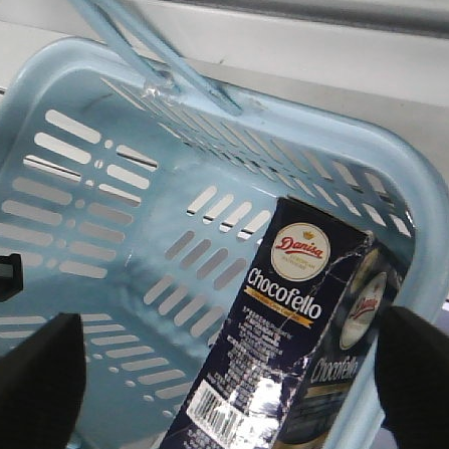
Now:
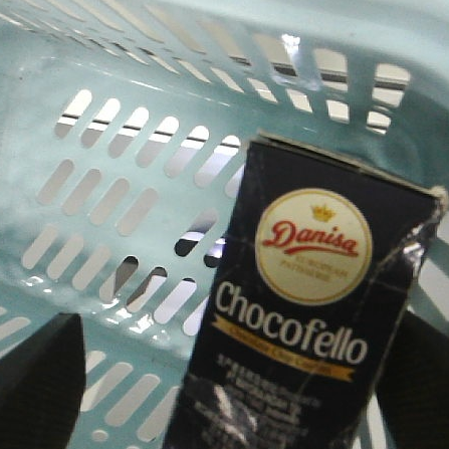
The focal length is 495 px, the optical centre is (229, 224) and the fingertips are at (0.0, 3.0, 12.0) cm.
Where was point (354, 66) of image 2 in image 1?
[356, 174]
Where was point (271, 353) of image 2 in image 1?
[270, 304]
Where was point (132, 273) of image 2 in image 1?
[215, 318]
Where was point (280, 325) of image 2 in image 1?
[276, 290]
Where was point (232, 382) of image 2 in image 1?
[248, 321]
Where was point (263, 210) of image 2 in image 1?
[279, 230]
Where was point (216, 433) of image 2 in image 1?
[235, 352]
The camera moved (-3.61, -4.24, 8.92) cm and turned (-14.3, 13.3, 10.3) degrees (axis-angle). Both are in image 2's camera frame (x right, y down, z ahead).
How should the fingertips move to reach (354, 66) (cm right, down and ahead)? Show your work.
In image 1: (356, 174)
Lens distortion: small
Without the rotation = (356, 174) rotated by (14.3, -13.3, -10.3) degrees = (220, 34)
Shift in x = 220 - 354 = -134 px
Pixels from centre = 220 - 229 = -9 px
Depth = (focal length × move right - pixels from centre × move ahead) / shift = (495 × (-3.61) - (-9) × 8.92) / (-134) = (-1786.95 - (-80.28)) / (-134) = -1706.67 / (-134) = 12.7 cm
Right of the camera = (x - centre x) × depth / focal length = (354 - 229) × 12.7 / 495 = 3.2 cm
Down from the camera = (y - centre y) × depth / focal length = (66 - 224) × 12.7 / 495 = -4.1 cm
Offset = (right, down, depth) - fingertips = (3.2, -4.1, 12.7) - (0.0, 3.0, 12.0) = (3.2, -7.1, 0.7) cm
Between the fingers? no
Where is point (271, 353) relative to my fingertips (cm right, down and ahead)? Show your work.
In image 1: (270, 304)
Lens distortion: small
Without the rotation = (270, 304) rotated by (14.3, -13.3, -10.3) degrees = (157, 182)
Shift in y = 182 - 353 = -171 px
Pixels from centre = 182 - 224 = -42 px
Depth = (focal length × move down - pixels from centre × move ahead) / shift = (495 × (-4.24) - (-42) × 8.92) / (-171) = (-2098.8 - (-374.64)) / (-171) = -1724.16 / (-171) = 10.1 cm
Right of the camera = (x - centre x) × depth / focal length = (271 - 229) × 10.1 / 495 = 0.9 cm
Down from the camera = (y - centre y) × depth / focal length = (353 - 224) × 10.1 / 495 = 2.6 cm
Offset = (right, down, depth) - fingertips = (0.9, 2.6, 10.1) - (0.0, 3.0, 12.0) = (0.9, -0.4, -1.9) cm
Between the fingers? maybe
